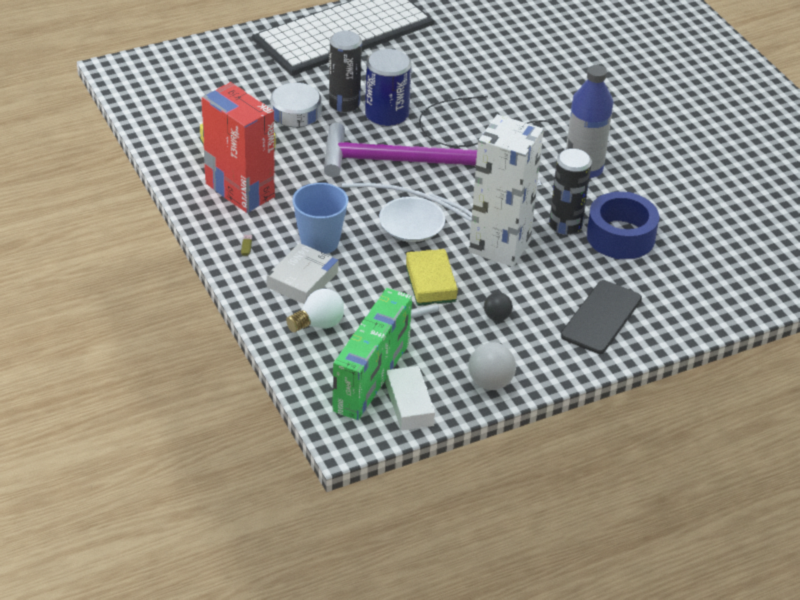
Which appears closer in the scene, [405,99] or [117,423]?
[405,99]

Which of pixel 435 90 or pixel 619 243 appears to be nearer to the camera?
pixel 619 243

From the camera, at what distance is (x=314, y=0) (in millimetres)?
4426

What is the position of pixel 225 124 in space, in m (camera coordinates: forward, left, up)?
(2.672, 0.264, 0.266)

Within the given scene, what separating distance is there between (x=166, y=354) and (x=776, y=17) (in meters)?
1.899

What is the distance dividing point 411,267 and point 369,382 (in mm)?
270

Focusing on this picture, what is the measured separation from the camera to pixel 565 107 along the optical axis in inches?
117.69

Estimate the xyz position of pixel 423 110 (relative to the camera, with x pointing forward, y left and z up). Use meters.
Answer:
(2.963, -0.039, 0.318)

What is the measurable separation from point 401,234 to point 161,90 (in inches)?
21.40

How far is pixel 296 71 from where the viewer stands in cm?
302.2

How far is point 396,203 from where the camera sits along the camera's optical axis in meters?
2.752

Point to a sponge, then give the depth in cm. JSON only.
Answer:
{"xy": [431, 277], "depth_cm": 261.6}

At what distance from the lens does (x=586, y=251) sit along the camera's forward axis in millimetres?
2715

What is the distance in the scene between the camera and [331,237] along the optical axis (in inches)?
104.86

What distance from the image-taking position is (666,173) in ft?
9.404

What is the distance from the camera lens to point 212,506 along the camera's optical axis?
125.67 inches

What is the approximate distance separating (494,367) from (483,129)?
622 mm

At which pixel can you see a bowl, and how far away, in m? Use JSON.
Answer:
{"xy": [412, 219], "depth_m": 2.750}

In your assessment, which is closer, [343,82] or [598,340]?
[598,340]
